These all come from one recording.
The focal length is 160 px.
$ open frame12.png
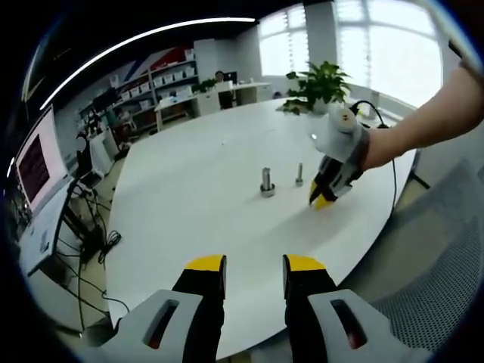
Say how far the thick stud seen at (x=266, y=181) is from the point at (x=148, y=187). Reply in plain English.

Straight-line distance, the thick stud seen at (x=266, y=181) to the point at (x=148, y=187): 15.2 inches.

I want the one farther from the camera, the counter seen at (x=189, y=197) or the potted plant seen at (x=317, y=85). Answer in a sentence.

Between the potted plant seen at (x=317, y=85) and the counter seen at (x=189, y=197), the one that lies farther from the camera is the potted plant.

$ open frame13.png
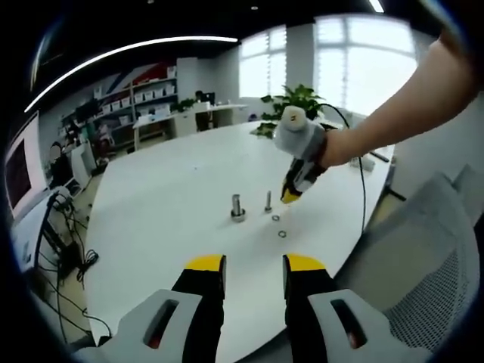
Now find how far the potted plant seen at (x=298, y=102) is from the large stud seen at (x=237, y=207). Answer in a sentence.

Going straight from the large stud seen at (x=237, y=207) to the potted plant seen at (x=298, y=102) covers 33.6 inches.

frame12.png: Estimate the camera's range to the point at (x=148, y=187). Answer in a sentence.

Relative to the camera, the point at (x=148, y=187) sits at a depth of 17.8 inches.

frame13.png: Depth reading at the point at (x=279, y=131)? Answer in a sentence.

Seen from the camera, the point at (x=279, y=131) lies at a depth of 9.2 inches.

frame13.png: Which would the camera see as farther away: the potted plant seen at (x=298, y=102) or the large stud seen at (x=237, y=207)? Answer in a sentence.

Looking at the potted plant seen at (x=298, y=102) and the large stud seen at (x=237, y=207), the one further back is the potted plant.

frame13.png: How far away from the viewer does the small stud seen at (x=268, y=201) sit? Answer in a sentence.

The range from the camera to the small stud seen at (x=268, y=201) is 15.5 inches.

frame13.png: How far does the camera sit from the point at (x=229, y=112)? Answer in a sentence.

The z-distance from the camera to the point at (x=229, y=112) is 124.6 inches.

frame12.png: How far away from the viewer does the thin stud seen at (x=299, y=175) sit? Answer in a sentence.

In camera coordinates, the thin stud seen at (x=299, y=175) has a depth of 14.9 inches.

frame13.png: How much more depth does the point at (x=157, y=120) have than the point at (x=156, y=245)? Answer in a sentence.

The camera's distance to the point at (x=157, y=120) is greater than its distance to the point at (x=156, y=245) by 83.4 inches.

